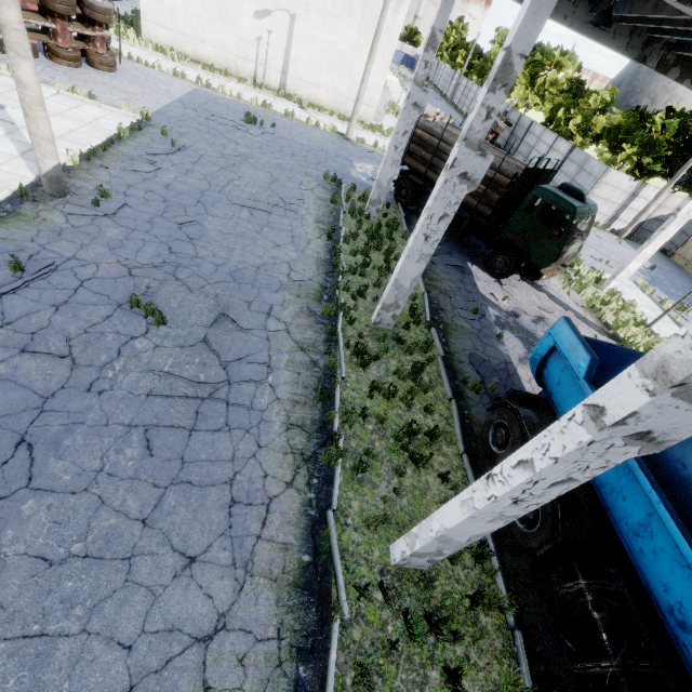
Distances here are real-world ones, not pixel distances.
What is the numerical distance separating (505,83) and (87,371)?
9090 mm

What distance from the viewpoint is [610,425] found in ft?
8.96

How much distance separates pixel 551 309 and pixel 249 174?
13.7 m

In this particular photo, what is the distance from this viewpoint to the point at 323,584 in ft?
17.2

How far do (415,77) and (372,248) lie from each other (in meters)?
5.67

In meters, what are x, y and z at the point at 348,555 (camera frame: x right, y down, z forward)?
(0.04, 3.39, 5.61)

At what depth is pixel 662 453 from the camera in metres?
6.57

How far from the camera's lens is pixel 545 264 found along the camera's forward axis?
13070 millimetres

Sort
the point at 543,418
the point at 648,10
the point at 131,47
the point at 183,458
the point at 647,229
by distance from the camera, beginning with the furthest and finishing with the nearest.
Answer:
the point at 647,229
the point at 131,47
the point at 648,10
the point at 543,418
the point at 183,458

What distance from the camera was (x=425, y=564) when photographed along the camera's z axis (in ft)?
18.5

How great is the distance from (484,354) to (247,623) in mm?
8952

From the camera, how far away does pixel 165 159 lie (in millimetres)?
13016

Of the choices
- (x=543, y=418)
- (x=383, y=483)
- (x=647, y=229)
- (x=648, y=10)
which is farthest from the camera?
(x=647, y=229)

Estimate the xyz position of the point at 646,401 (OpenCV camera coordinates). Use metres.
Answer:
(2.18, 0.41, 2.52)

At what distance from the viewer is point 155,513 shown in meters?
5.19

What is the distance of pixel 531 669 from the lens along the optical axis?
17.4 feet

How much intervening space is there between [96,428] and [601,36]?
17.2 m

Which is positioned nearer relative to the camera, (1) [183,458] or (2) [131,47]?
(1) [183,458]

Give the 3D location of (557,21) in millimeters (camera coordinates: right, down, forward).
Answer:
(6463, -9934, 10578)

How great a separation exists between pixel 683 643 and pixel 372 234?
1259cm

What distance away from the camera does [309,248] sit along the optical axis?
1181 cm

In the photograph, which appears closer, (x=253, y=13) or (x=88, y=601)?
(x=88, y=601)
